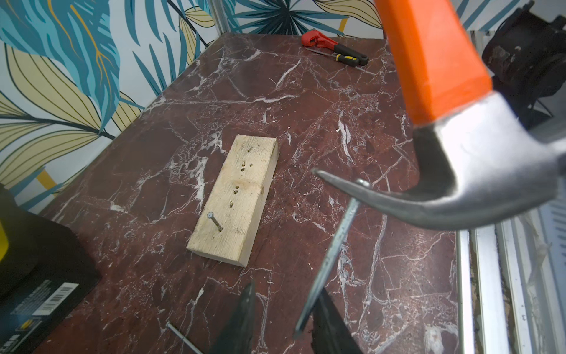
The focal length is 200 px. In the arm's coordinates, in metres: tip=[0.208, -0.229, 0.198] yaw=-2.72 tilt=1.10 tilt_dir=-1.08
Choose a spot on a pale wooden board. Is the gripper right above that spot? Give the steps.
Pale wooden board: pixel (254, 151)
Going straight down, the gripper lands at: (303, 313)
Gap right in the picture ≈ -0.069 m
Gap up in the picture ≈ 0.220 m
Picture right, in the arm's axes = (cos(yaw), sin(yaw)) = (cos(-2.72), sin(-2.72)) = (-0.912, -0.409)
Picture up, in the arm's axes = (-sin(yaw), cos(yaw)) = (0.409, -0.912)
Move = gap right × picture right + gap up × picture up = -0.069 × (-0.912, -0.409) + 0.220 × (0.409, -0.912) = (0.153, -0.172) m
Goal = tip + move = (0.208, -0.229) + (0.153, -0.172) = (0.361, -0.401) m
Length of the move = √(0.153² + (-0.172)²) = 0.230 m
Lined up (within 0.02 m)? 0.230 ≥ 0.02, so no
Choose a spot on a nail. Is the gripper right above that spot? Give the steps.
Nail: pixel (211, 214)
Going straight down, the gripper lands at: (303, 313)
Gap right in the picture ≈ -0.102 m
Gap up in the picture ≈ 0.092 m
Picture right, in the arm's axes = (cos(yaw), sin(yaw)) = (cos(-2.72), sin(-2.72)) = (-0.912, -0.409)
Picture up, in the arm's axes = (-sin(yaw), cos(yaw)) = (0.409, -0.912)
Move = gap right × picture right + gap up × picture up = -0.102 × (-0.912, -0.409) + 0.092 × (0.409, -0.912) = (0.131, -0.042) m
Goal = tip + move = (0.208, -0.229) + (0.131, -0.042) = (0.339, -0.271) m
Length of the move = √(0.131² + (-0.042)²) = 0.138 m
Lined up (within 0.02 m)? 0.138 ≥ 0.02, so no
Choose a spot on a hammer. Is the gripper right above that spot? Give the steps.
Hammer: pixel (490, 168)
Going straight down, the gripper lands at: (303, 313)
Gap right in the picture ≈ 0.075 m
Gap up in the picture ≈ 0.025 m
Picture right, in the arm's axes = (cos(yaw), sin(yaw)) = (cos(-2.72), sin(-2.72)) = (-0.912, -0.409)
Picture up, in the arm's axes = (-sin(yaw), cos(yaw)) = (0.409, -0.912)
Move = gap right × picture right + gap up × picture up = 0.075 × (-0.912, -0.409) + 0.025 × (0.409, -0.912) = (-0.058, -0.053) m
Goal = tip + move = (0.208, -0.229) + (-0.058, -0.053) = (0.150, -0.282) m
Length of the move = √((-0.058)² + (-0.053)²) = 0.079 m
Lined up (within 0.02 m)? 0.079 ≥ 0.02, so no
